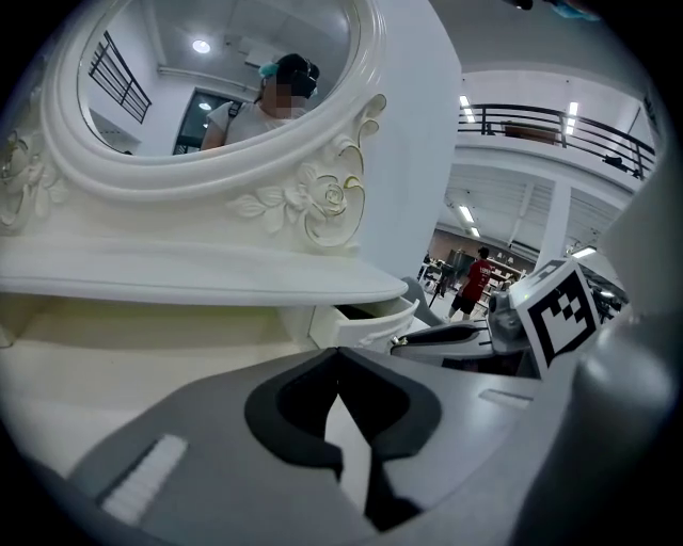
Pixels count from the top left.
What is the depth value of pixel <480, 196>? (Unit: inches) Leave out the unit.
108.5
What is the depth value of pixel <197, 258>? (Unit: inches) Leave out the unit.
5.2
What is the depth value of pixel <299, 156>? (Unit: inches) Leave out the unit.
7.3
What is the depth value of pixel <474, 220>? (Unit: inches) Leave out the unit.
137.4
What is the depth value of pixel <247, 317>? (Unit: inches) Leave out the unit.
8.0
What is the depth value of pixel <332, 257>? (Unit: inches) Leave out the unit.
11.6
